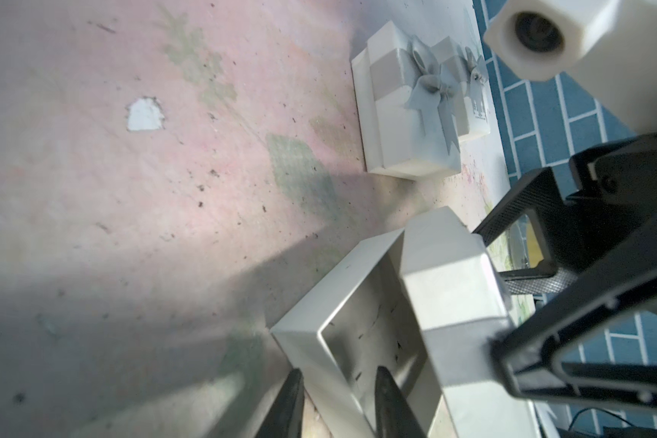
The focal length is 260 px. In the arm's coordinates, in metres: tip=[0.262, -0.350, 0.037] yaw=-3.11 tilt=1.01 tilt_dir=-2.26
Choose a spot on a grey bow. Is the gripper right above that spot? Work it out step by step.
Grey bow: pixel (437, 85)
Spot straight below the gripper: (339, 371)
Error right in the picture ≈ 0.060 m
Error up in the picture ≈ 0.139 m
Picture right, in the arm's axes = (cos(yaw), sin(yaw)) = (cos(-3.11), sin(-3.11)) = (-1.000, -0.032)
Picture up, in the arm's axes = (-sin(yaw), cos(yaw)) = (0.032, -1.000)
Move = error right × picture right + error up × picture up = 0.060 × (-1.000, -0.032) + 0.139 × (0.032, -1.000) = (-0.056, -0.141) m
Target = tip + move = (0.262, -0.350) + (-0.056, -0.141) = (0.206, -0.491) m
Distance to move = √((-0.056)² + (-0.141)²) = 0.152 m
Lined up (within 0.02 m)? 0.152 ≥ 0.02, so no
